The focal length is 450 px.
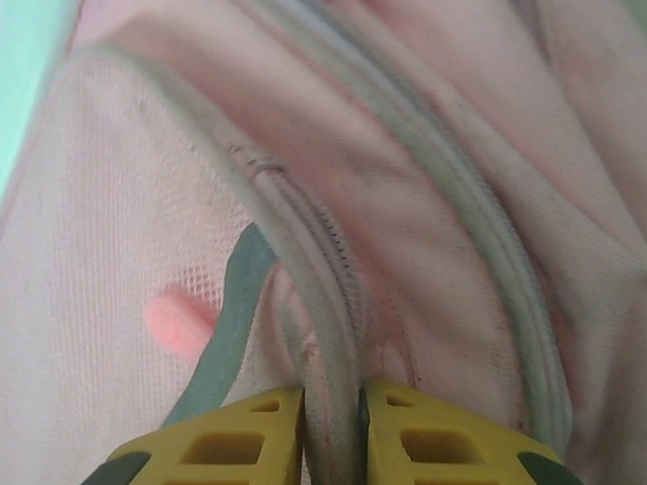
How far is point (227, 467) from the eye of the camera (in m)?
0.061

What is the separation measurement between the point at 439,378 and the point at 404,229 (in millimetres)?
32

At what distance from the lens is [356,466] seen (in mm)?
77

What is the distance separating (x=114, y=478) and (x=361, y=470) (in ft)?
0.130

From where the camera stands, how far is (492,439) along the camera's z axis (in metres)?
0.067

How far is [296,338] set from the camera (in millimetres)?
82

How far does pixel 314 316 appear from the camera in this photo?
8.1cm

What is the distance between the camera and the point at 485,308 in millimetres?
92

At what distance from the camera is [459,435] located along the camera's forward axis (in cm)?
7.0

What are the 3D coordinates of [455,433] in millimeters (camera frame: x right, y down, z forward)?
(21, 30, 71)

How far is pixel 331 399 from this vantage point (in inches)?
3.03

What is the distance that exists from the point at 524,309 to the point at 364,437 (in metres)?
0.042

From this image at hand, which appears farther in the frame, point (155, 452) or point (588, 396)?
point (588, 396)

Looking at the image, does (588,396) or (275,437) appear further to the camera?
(588,396)

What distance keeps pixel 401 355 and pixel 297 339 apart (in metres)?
0.024

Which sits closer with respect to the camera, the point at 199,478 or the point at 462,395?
the point at 199,478

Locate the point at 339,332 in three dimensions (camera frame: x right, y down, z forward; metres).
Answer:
(0.003, 0.016, 0.081)

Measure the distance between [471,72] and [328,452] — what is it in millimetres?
88

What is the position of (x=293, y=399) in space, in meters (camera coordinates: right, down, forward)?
(-0.005, 0.028, 0.081)

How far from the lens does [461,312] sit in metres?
0.092
